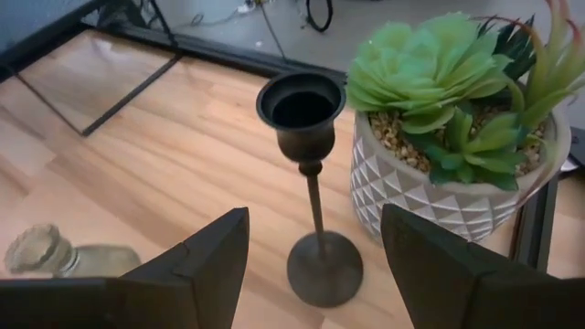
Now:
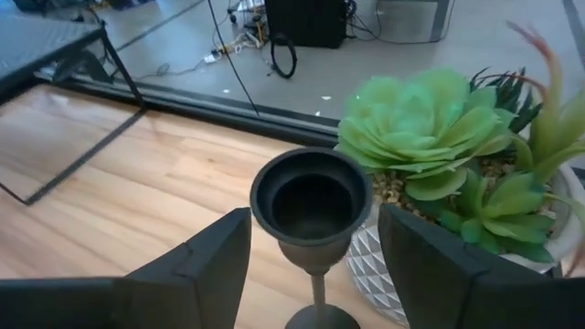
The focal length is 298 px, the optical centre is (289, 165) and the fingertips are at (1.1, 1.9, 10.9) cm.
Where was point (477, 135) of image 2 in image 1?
[471, 78]
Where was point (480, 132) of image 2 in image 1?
[474, 74]
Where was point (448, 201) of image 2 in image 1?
[436, 136]
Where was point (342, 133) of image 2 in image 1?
[350, 74]
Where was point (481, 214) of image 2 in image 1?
[464, 148]
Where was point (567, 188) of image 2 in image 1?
[555, 134]
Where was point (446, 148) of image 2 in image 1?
[439, 88]
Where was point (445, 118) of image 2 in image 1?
[445, 62]
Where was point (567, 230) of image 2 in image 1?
[540, 167]
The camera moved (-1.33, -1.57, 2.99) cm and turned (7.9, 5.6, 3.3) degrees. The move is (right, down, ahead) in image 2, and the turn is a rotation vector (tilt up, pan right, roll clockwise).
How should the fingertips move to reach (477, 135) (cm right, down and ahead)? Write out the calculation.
In image 1: (471, 78)
Lens distortion: small
Corrected for the turn = (471, 78) rotated by (-7.9, -5.6, -3.3) degrees = (425, 116)
Disparity in x = 425 - 477 = -52 px
Pixels from centre = 425 - 289 = 136 px
Depth = (focal length * move right - pixels from centre * move ahead) / disparity = (298 * (-1.33) - 136 * 2.99) / (-52) = (-396.34 - 406.64) / (-52) = -802.98 / (-52) = 15.4 cm
Right of the camera = (x - centre x) * depth / focal length = (477 - 289) * 15.4 / 298 = 9.7 cm
Down from the camera = (y - centre y) * depth / focal length = (135 - 165) * 15.4 / 298 = -1.6 cm
Offset = (right, down, depth) - fingertips = (9.7, -1.6, 15.4) - (1.1, 1.9, 10.9) = (8.6, -3.5, 4.5) cm
Between the fingers? no
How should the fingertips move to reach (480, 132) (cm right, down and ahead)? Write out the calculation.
In image 1: (474, 74)
Lens distortion: small
Corrected for the turn = (474, 74) rotated by (-7.9, -5.6, -3.3) degrees = (427, 112)
Disparity in x = 427 - 480 = -53 px
Pixels from centre = 427 - 289 = 138 px
Depth = (focal length * move right - pixels from centre * move ahead) / disparity = (298 * (-1.33) - 138 * 2.99) / (-53) = (-396.34 - 412.62) / (-53) = -808.96 / (-53) = 15.3 cm
Right of the camera = (x - centre x) * depth / focal length = (480 - 289) * 15.3 / 298 = 9.8 cm
Down from the camera = (y - centre y) * depth / focal length = (132 - 165) * 15.3 / 298 = -1.7 cm
Offset = (right, down, depth) - fingertips = (9.8, -1.7, 15.3) - (1.1, 1.9, 10.9) = (8.7, -3.6, 4.4) cm
Between the fingers? no
